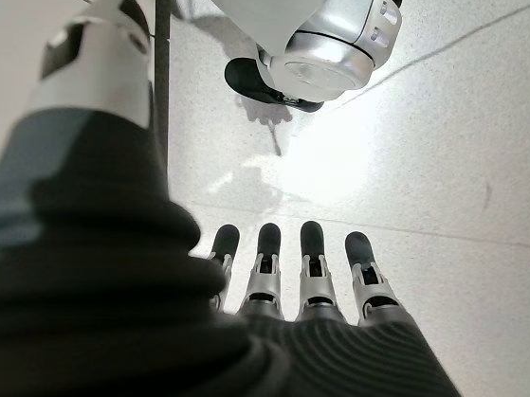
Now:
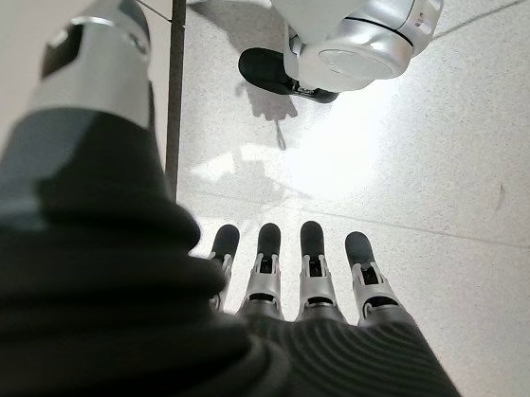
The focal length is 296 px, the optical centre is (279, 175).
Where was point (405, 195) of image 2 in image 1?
[394, 197]
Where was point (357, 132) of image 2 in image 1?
[344, 137]
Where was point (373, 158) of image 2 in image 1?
[360, 162]
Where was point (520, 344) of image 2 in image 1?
[515, 340]
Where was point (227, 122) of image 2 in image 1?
[215, 132]
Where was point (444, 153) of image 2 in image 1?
[430, 155]
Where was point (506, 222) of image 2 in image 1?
[494, 220]
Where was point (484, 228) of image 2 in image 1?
[473, 227]
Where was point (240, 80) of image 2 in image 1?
[226, 90]
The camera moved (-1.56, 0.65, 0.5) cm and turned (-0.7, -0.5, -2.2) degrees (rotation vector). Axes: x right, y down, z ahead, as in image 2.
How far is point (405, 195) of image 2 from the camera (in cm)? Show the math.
Same point in image 1: (394, 197)
Lens distortion: small
Corrected for the turn = (394, 197) rotated by (0.7, 0.5, 2.2) degrees = (396, 198)
Shift in x = 396 - 405 = -9 px, too small to triangulate
Depth by eye ~ 57.4 cm
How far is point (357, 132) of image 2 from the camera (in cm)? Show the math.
Same point in image 1: (344, 137)
Lens distortion: small
Corrected for the turn = (344, 137) rotated by (0.7, 0.5, 2.2) degrees = (348, 136)
Shift in x = 348 - 357 = -9 px, too small to triangulate
Depth by eye ~ 55.6 cm
